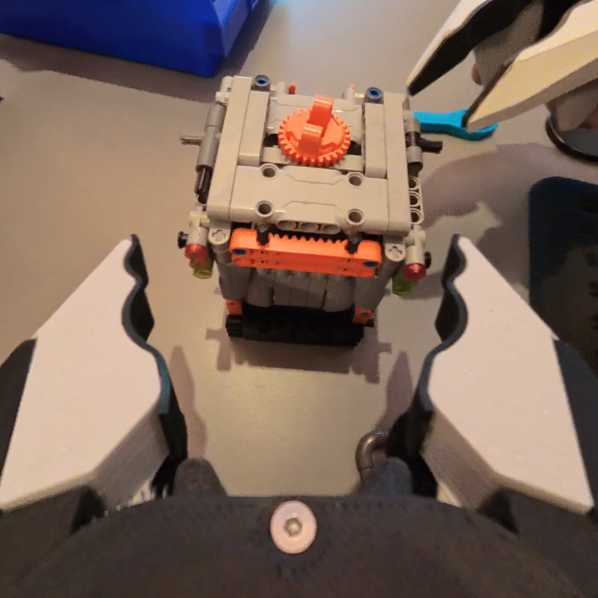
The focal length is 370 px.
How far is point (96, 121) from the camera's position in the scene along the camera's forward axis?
0.889ft

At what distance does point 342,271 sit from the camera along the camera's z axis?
0.459 ft

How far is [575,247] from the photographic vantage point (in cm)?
23.4

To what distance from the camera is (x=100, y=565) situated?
0.05 meters

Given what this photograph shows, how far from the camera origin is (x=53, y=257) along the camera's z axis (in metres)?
0.23

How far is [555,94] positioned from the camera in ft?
0.43

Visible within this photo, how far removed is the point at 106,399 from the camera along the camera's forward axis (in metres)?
0.07

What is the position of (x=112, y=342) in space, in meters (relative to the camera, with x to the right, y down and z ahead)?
(-0.042, 0.009, 0.084)

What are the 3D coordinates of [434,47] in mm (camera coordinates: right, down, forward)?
(56, -105, 146)

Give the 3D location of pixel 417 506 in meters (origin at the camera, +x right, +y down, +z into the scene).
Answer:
(0.016, 0.028, 0.054)

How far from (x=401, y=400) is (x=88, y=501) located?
0.580ft

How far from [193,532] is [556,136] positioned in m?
0.36

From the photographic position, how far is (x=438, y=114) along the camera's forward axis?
281 mm

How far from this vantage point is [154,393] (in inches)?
2.87
